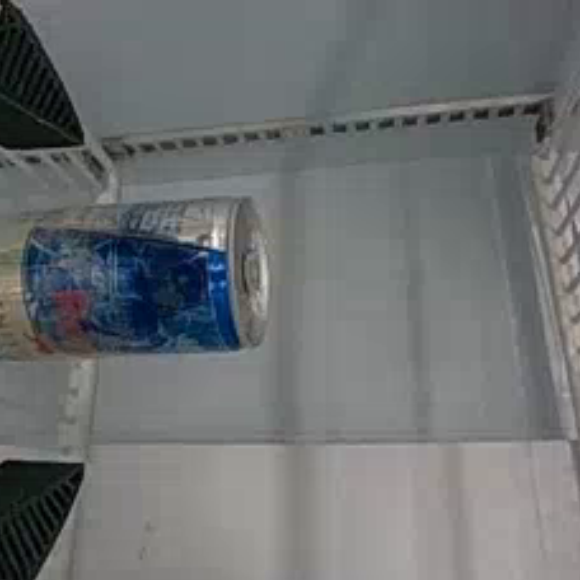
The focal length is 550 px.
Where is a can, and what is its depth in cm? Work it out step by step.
Position in the image: (138, 278)
Opposite edges: (62, 212), (69, 354)
Size in the image = √((69 − 62)² + (354 − 212)²) = 142 px
True size ≈ 4.7 cm
Distance from the camera = focal length × true size / size in the image = 550 × 4.7 / 142 = 18.2 cm
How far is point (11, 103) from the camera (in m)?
0.139
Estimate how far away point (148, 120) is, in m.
0.345
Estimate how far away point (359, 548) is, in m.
0.275
